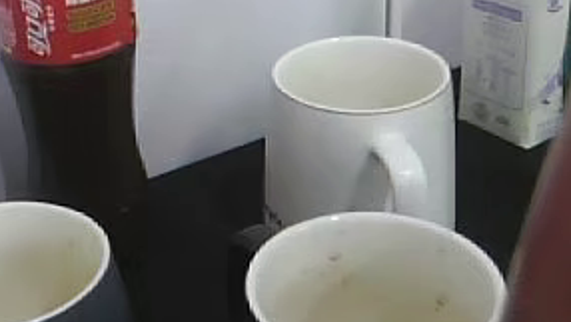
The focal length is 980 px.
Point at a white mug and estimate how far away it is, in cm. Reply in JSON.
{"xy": [364, 113], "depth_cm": 40.6}
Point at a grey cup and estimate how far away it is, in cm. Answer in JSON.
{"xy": [4, 299], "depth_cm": 36.5}
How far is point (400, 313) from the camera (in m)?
0.34
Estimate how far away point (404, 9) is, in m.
0.58
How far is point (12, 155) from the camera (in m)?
0.49
